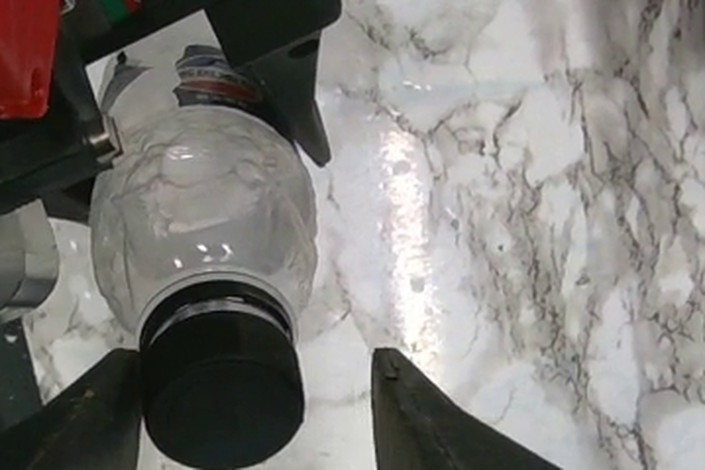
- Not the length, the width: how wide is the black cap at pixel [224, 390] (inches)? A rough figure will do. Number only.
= 1
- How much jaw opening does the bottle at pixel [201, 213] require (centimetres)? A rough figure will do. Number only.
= 5
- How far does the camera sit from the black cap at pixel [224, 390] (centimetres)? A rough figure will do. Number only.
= 13
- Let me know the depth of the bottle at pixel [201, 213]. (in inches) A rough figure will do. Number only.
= 6
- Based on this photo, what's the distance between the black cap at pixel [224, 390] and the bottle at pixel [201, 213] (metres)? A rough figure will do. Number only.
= 0.04
